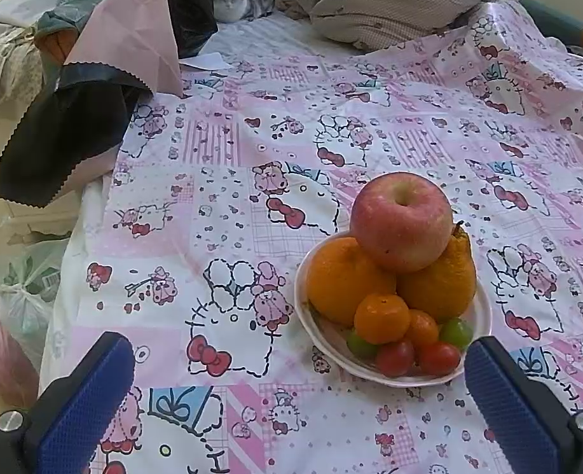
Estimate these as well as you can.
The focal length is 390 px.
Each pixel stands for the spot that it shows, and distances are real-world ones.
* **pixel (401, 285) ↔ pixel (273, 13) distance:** 135.7 cm
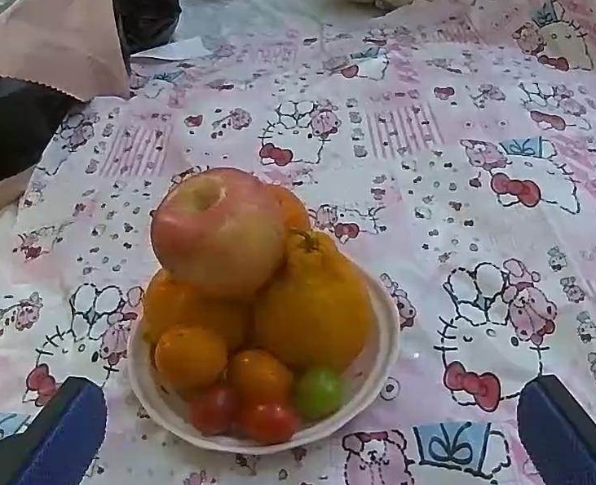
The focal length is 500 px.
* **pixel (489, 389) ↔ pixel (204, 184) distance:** 23.5 cm
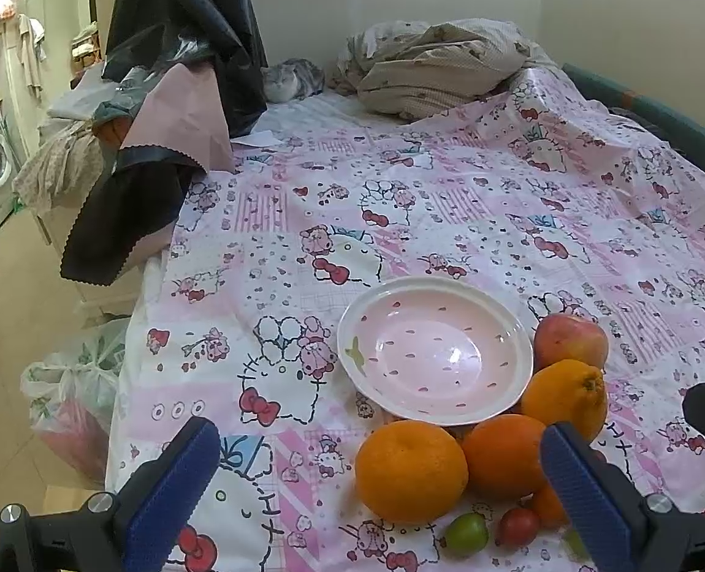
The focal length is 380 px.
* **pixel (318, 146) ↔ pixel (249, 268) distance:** 47.4 cm
